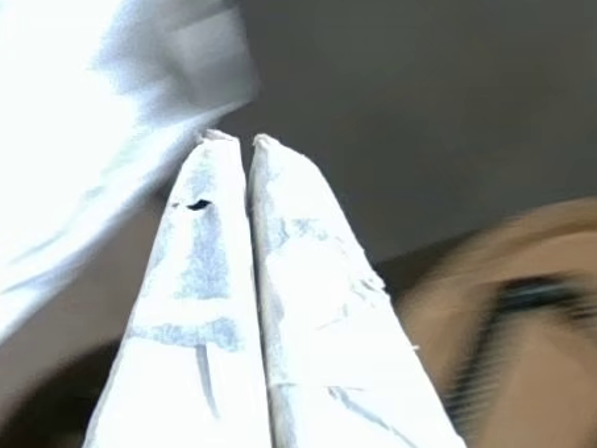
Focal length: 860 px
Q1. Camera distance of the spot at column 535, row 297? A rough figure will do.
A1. The picture puts the spot at column 535, row 297 at a depth of 42 centimeters.

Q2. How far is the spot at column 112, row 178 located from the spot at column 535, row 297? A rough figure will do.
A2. distance from the spot at column 112, row 178 to the spot at column 535, row 297 is roughly 22 centimeters

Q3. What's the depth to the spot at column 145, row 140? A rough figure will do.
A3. From where the picture was taken, the spot at column 145, row 140 is about 29 centimeters away.

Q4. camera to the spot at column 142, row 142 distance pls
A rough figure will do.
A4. The depth of the spot at column 142, row 142 is 29 centimeters.

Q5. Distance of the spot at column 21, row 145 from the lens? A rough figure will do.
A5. Measured from the camera, the spot at column 21, row 145 is 27 centimeters away.

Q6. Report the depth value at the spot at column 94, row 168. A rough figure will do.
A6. Looking through the camera, the spot at column 94, row 168 is about 28 centimeters away.

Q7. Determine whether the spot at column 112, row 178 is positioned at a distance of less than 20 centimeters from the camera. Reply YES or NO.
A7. NO.

